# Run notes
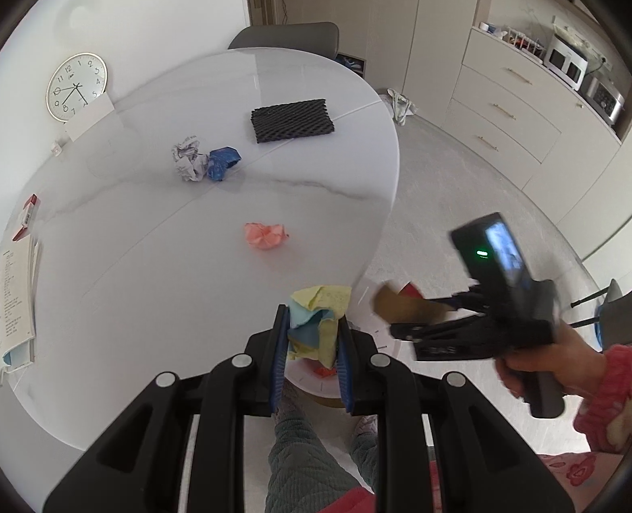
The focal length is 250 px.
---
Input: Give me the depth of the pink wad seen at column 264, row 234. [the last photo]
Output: Around 25.4 cm.
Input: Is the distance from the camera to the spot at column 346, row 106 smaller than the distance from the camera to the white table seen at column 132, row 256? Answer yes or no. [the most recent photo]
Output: No.
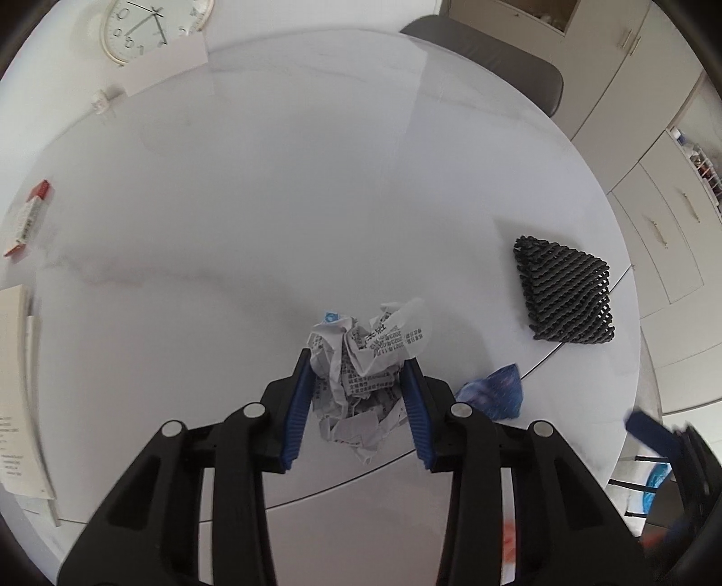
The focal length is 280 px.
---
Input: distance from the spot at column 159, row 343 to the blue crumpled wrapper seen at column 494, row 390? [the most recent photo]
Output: Around 23.8 cm.
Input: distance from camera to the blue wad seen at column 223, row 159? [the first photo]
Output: Around 28.8 cm.
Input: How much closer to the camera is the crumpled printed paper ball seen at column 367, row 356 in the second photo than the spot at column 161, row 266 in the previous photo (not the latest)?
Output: 15.5 cm.
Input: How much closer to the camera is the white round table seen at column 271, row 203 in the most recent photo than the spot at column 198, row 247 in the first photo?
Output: 4.1 cm.
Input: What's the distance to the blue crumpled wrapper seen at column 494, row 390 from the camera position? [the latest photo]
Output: Around 15.0 cm.
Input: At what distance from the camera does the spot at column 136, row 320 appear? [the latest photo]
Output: Around 17.6 cm.
